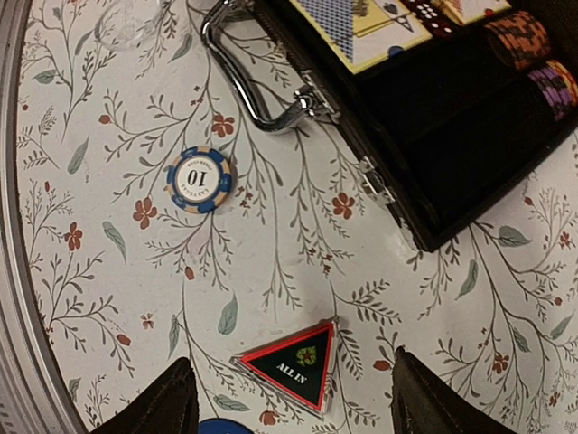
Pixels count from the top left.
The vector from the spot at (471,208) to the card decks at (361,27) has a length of 4.8 inches.
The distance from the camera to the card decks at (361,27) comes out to 6.2 inches.
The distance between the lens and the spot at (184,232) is 7.0 inches.
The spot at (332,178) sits 7.0 inches from the camera.
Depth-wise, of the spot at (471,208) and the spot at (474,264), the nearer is the spot at (471,208).
